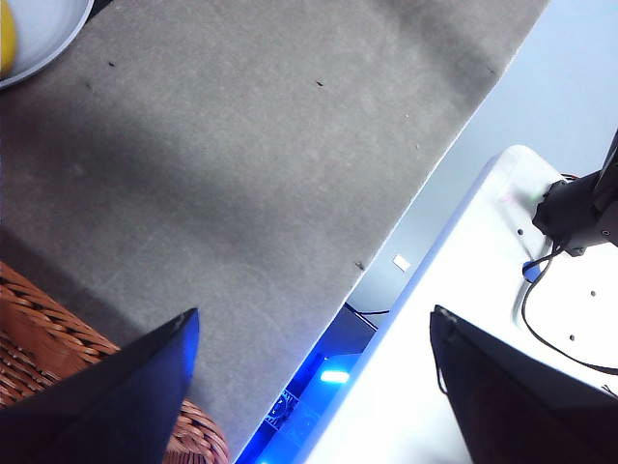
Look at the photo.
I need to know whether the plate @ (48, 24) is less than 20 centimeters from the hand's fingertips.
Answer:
No.
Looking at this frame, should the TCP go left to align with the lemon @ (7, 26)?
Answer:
Yes.
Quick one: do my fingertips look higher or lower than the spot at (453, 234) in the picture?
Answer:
Lower.
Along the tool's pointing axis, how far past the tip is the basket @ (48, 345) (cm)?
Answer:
9.9 centimeters.
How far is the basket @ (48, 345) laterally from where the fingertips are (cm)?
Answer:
15.3 centimeters left.
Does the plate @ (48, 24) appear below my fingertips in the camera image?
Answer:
No.
